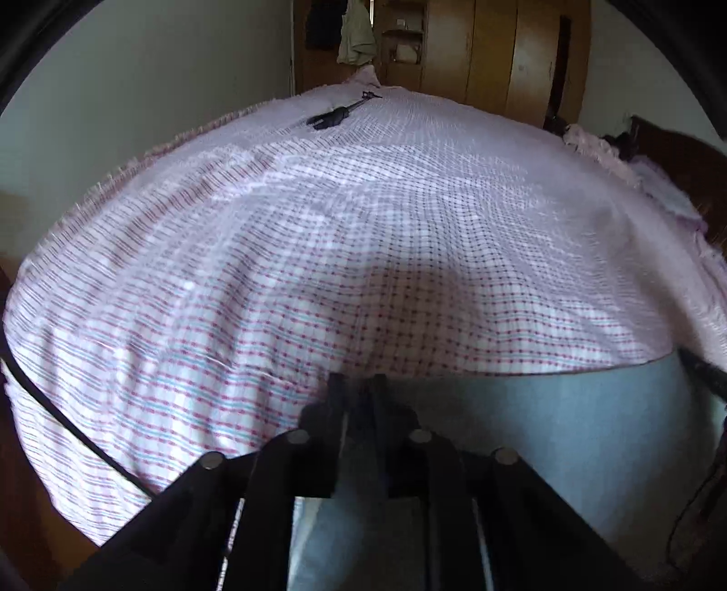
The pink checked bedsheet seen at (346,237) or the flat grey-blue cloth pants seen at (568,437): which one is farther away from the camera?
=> pink checked bedsheet
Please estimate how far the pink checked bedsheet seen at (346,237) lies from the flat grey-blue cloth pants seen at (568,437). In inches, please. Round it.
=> 7
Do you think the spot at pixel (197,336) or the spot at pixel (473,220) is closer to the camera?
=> spot at pixel (197,336)
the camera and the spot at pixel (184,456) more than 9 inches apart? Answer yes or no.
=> No
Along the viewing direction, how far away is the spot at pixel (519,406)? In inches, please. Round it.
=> 4
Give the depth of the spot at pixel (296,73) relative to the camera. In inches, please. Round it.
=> 91
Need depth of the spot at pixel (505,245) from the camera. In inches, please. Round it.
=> 8
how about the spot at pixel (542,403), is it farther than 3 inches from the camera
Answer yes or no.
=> Yes
